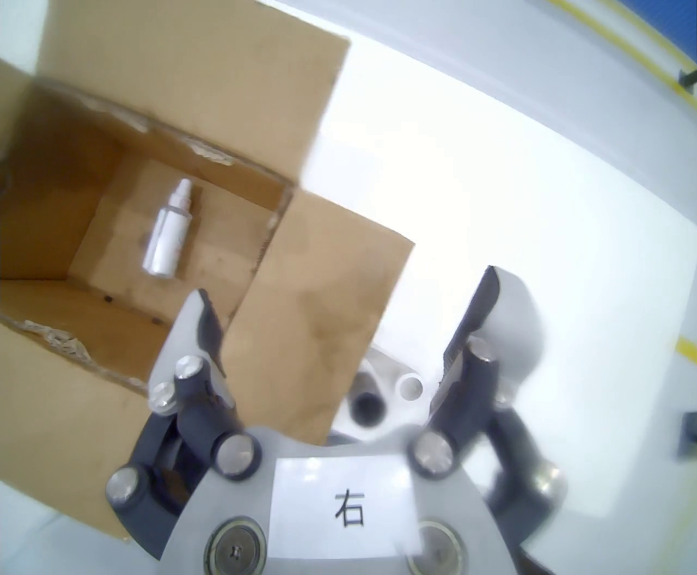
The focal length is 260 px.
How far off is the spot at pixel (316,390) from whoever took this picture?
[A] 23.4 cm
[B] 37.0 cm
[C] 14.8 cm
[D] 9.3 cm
A
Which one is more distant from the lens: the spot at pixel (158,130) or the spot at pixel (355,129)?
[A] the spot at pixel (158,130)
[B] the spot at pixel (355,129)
B
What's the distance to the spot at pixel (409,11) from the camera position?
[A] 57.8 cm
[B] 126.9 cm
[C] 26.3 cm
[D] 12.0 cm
B
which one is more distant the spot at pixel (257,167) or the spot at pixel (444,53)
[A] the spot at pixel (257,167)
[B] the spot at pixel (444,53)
B
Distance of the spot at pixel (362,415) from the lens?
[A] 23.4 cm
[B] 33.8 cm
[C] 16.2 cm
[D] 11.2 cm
B
